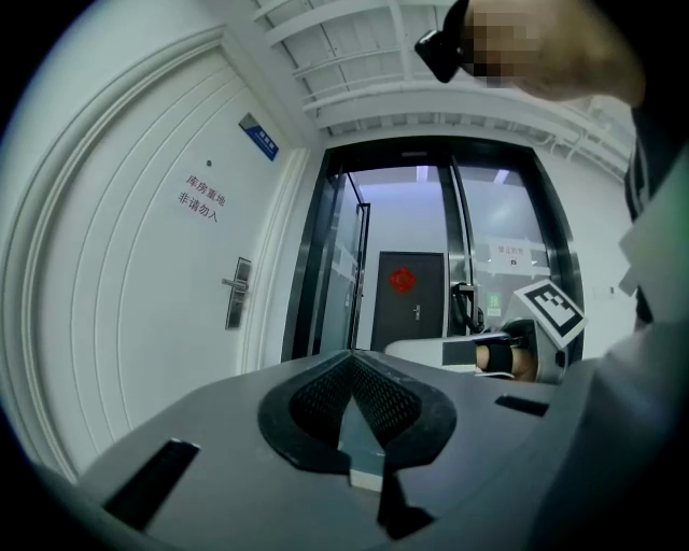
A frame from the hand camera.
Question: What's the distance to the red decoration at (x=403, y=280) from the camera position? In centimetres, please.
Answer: 336.3 centimetres

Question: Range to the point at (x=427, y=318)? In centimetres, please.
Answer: 299.1 centimetres

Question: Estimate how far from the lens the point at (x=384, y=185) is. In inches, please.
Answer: 161.3 inches

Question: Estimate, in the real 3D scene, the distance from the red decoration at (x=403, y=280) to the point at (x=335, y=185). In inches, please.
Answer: 103.2 inches

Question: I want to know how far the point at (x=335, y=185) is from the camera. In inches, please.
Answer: 50.7 inches

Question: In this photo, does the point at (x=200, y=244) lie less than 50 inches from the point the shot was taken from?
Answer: yes

